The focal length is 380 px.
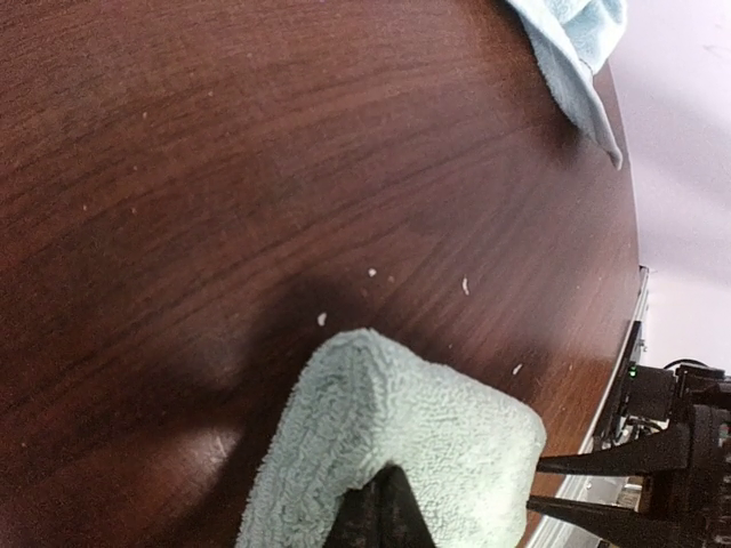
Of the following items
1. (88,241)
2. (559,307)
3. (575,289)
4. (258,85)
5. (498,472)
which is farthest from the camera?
(575,289)

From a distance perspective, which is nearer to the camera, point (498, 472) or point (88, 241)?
point (88, 241)

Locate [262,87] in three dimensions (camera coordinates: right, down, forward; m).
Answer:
(-0.028, -0.050, 0.085)

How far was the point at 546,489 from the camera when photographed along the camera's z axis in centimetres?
25.2

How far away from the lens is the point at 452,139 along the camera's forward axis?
13.7 centimetres

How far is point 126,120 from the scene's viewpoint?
2.52 inches

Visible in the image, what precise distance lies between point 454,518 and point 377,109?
0.447ft

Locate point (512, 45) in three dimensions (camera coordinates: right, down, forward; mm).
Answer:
(73, -129, 170)

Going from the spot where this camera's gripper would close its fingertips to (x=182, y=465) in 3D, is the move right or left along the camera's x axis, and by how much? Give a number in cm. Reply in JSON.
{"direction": "left", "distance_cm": 4.7}

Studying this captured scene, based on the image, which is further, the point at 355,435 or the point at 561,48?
the point at 561,48

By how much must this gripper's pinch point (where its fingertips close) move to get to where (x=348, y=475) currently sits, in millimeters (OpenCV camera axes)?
(-7, -12, -17)

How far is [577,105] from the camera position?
0.651 ft

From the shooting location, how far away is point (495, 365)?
16.9 cm

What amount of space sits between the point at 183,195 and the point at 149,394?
4.4 cm

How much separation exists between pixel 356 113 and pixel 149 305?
0.077 m

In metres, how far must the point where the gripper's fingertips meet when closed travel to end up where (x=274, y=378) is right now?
0.040

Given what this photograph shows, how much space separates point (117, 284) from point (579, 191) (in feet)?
0.893

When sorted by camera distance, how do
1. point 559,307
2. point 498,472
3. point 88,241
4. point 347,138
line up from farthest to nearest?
point 559,307
point 498,472
point 347,138
point 88,241

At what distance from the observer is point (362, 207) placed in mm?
110

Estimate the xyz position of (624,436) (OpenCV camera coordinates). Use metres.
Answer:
(0.307, 0.187, 0.382)

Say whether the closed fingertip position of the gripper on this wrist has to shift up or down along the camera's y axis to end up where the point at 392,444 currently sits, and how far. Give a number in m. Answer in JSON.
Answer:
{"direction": "up", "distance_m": 0.017}

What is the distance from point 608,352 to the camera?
1.108 ft

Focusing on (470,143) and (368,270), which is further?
(470,143)

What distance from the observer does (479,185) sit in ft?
0.492

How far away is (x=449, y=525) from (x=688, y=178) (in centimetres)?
50.9

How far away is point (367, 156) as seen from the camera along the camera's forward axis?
109 mm
